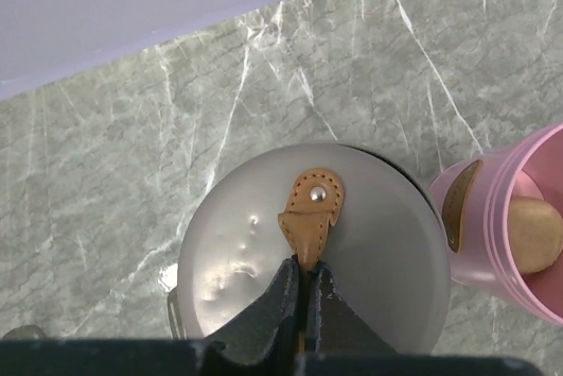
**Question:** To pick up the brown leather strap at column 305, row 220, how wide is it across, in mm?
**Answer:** roughly 18 millimeters

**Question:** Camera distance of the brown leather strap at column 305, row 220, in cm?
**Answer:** roughly 14.2 centimeters

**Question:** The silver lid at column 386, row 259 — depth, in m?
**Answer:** roughly 0.152 meters

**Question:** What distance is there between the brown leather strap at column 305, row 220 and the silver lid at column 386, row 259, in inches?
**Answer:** roughly 1.3 inches

